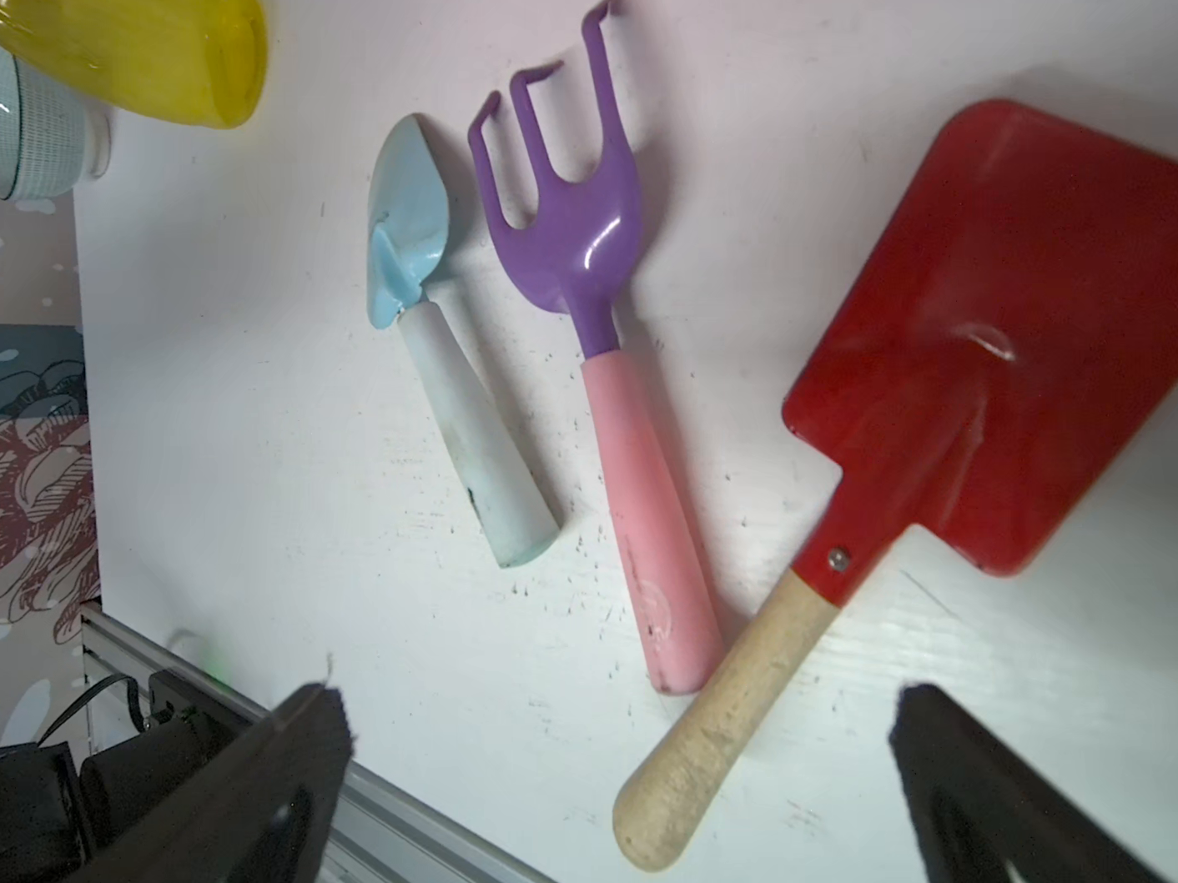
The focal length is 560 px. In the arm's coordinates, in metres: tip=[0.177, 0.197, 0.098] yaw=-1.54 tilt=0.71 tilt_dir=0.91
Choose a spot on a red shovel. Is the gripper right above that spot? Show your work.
Red shovel: at (1032, 312)
Going straight down, the gripper lands at: (772, 577)
Offset right in the image ≈ 0.057 m
Offset up in the image ≈ 0.066 m
Image right, in the arm's axes = (cos(yaw), sin(yaw)) = (cos(-1.54), sin(-1.54)) = (0.031, -1.000)
Image up, in the arm's axes = (-sin(yaw), cos(yaw)) = (1.000, 0.031)
Move = offset right · image right + offset up · image up = 0.057 · (0.031, -1.000) + 0.066 · (1.000, 0.031) = (0.068, -0.055) m
New position = tip + move = (0.177, 0.197) + (0.068, -0.055) = (0.245, 0.142) m
Length of the move = √(0.068² + (-0.055)²) = 0.087 m
Lined up (within 0.02 m)? 0.087 ≥ 0.02, so no
